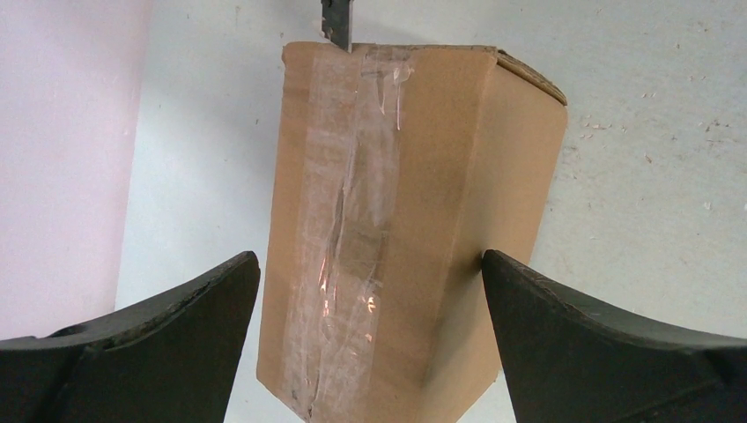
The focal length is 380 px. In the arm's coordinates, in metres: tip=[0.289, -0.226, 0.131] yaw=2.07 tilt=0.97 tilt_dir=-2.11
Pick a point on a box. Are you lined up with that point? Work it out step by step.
Box: at (424, 127)
Spot straight below the gripper: (369, 257)
Error right in the image ~ 0.025 m
Error up in the image ~ 0.048 m
Image right, in the arm's axes = (cos(yaw), sin(yaw)) = (cos(2.07), sin(2.07)) = (-0.479, 0.878)
Image up, in the arm's axes = (-sin(yaw), cos(yaw)) = (-0.878, -0.479)
Move = error right * image right + error up * image up = 0.025 * (-0.479, 0.878) + 0.048 * (-0.878, -0.479) = (-0.054, -0.001) m
Goal = tip + move = (0.289, -0.226) + (-0.054, -0.001) = (0.235, -0.227) m
Distance to move = sqrt((-0.054)**2 + (-0.001)**2) = 0.054 m
Lined up (within 0.02 m)? 0.054 >= 0.02, so no
